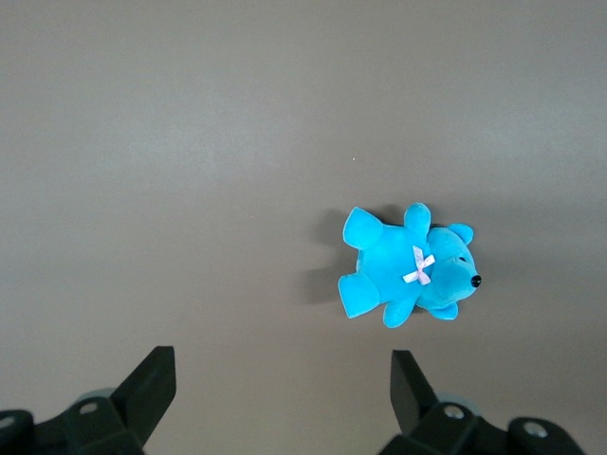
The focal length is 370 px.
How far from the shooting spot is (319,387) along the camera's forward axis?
0.59 meters

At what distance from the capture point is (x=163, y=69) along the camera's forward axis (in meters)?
0.51

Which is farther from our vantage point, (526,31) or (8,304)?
(8,304)

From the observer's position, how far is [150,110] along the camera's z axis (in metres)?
0.52

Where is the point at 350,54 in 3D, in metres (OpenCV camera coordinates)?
(0.060, -0.242, 0.498)

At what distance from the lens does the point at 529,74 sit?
0.49 metres

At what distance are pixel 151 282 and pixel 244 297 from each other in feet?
0.48

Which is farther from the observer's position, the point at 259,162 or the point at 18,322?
the point at 18,322

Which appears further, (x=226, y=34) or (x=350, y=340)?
(x=350, y=340)

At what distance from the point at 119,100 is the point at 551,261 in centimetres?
66.5

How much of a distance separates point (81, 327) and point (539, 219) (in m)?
0.72

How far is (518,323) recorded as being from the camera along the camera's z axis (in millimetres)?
550

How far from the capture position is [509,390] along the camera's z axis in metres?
0.57

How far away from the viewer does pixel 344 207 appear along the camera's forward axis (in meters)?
0.54

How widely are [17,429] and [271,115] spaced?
47.7cm

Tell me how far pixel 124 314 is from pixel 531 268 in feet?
2.05

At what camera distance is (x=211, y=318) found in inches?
22.61

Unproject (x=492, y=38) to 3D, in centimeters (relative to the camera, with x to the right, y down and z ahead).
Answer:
(24.8, -25.8, 48.6)

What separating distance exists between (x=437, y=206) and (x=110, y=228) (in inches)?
19.19

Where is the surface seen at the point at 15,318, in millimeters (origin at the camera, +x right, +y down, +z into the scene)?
(-468, 138, 590)

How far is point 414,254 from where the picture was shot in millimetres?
505
